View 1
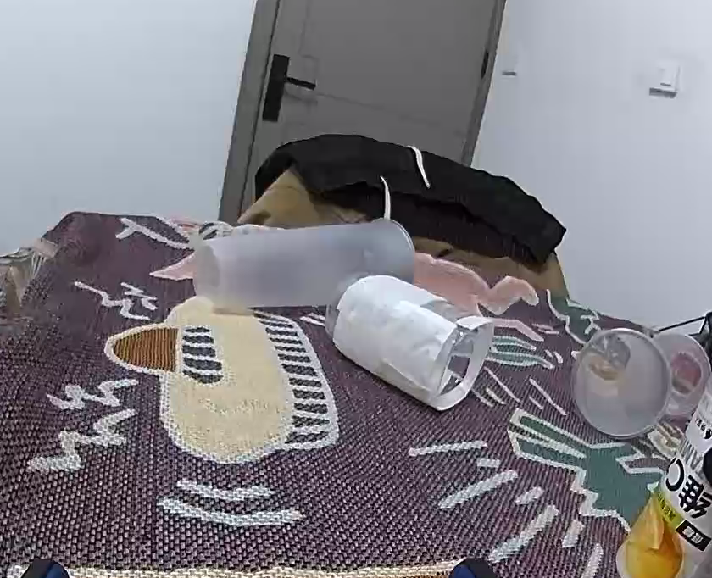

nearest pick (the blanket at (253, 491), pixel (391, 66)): the blanket at (253, 491)
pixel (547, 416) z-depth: 15 inches
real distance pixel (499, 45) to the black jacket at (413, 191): 55 inches
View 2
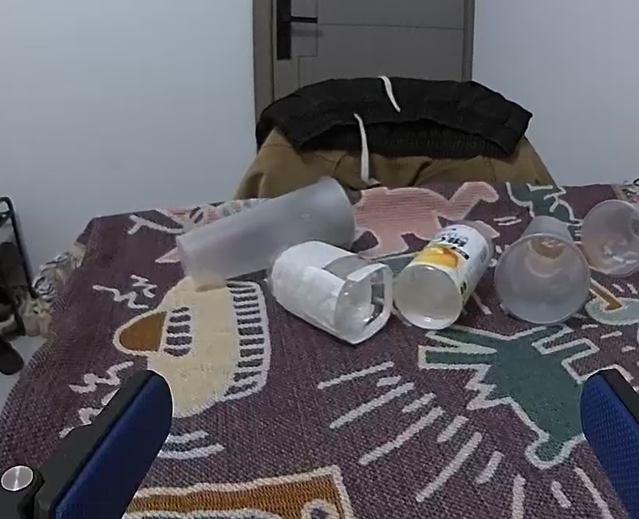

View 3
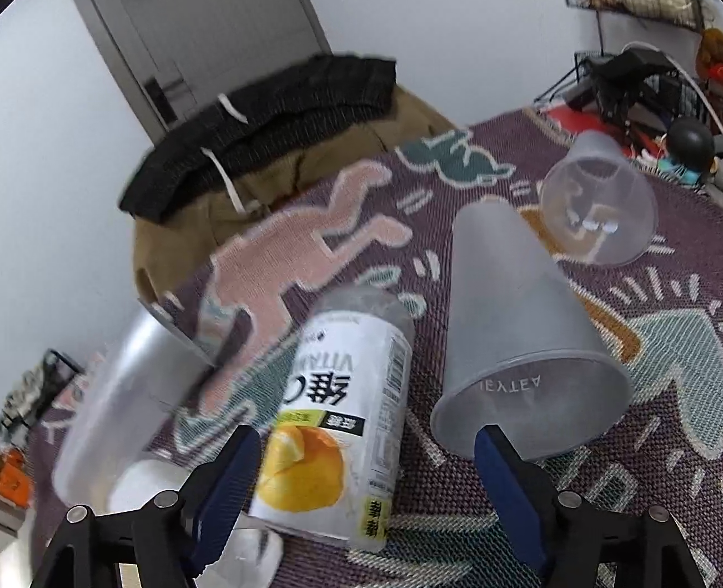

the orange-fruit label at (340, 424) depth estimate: 5 inches
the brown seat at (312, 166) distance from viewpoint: 20 inches
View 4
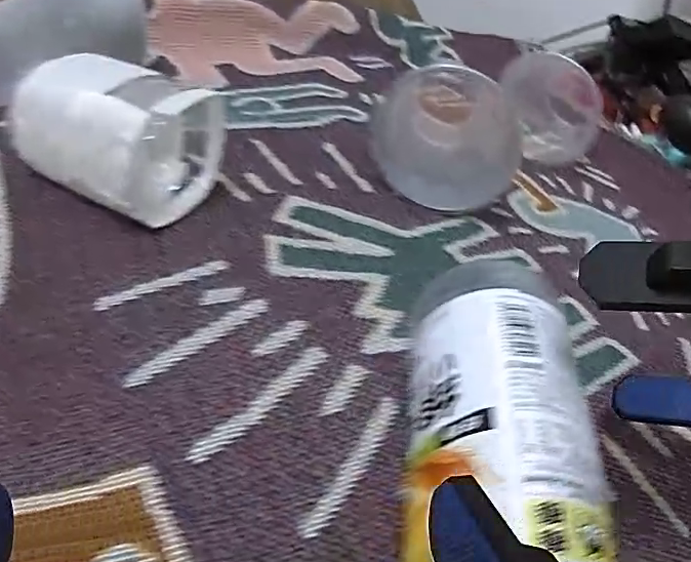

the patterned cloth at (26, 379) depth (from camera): 8 inches
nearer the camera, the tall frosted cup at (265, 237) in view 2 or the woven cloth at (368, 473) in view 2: the woven cloth
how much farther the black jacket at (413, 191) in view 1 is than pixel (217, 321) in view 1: 18 inches
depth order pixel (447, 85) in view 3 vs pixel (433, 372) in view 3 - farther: pixel (447, 85) in view 3
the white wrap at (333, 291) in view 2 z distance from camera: 15 inches
